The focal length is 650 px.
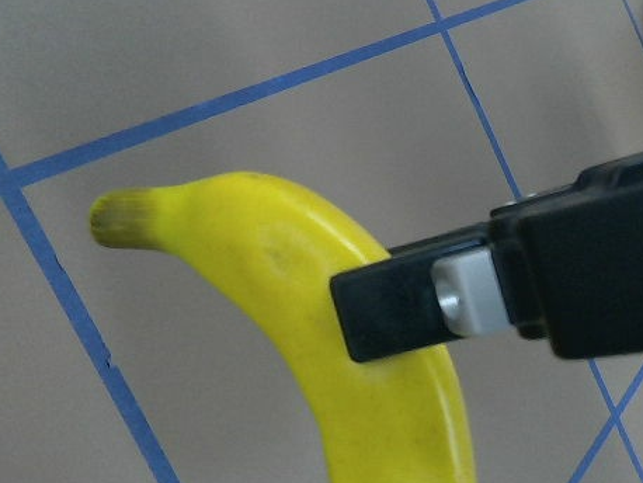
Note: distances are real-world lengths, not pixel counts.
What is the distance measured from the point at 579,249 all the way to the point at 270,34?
37.2 centimetres

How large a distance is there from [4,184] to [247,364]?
0.16 meters

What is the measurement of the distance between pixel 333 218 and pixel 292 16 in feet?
1.09

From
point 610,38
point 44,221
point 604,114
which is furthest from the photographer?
point 610,38

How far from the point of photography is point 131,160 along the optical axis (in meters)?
0.36

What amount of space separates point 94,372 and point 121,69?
168 millimetres

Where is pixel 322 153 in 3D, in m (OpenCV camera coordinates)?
(0.001, -0.061, 0.451)

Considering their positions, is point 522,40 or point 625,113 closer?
point 522,40

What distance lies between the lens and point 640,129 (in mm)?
775

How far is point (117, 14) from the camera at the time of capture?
37.6 cm

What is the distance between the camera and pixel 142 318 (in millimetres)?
348

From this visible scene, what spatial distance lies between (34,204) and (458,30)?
1.331 feet

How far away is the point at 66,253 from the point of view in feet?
1.08

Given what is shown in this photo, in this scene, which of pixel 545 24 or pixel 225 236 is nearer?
pixel 225 236

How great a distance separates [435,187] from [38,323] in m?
0.32

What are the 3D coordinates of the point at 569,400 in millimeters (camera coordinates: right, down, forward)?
(219, 141, 570)

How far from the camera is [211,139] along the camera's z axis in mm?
398

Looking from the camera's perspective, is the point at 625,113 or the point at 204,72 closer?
the point at 204,72

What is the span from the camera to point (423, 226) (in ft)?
1.64

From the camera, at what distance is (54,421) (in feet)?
1.02

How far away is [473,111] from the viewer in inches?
22.51

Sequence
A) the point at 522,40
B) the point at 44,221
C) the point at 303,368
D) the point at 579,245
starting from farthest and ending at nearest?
the point at 522,40 → the point at 44,221 → the point at 303,368 → the point at 579,245

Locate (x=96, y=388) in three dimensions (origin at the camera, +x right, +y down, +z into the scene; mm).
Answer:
(-112, 73, 326)
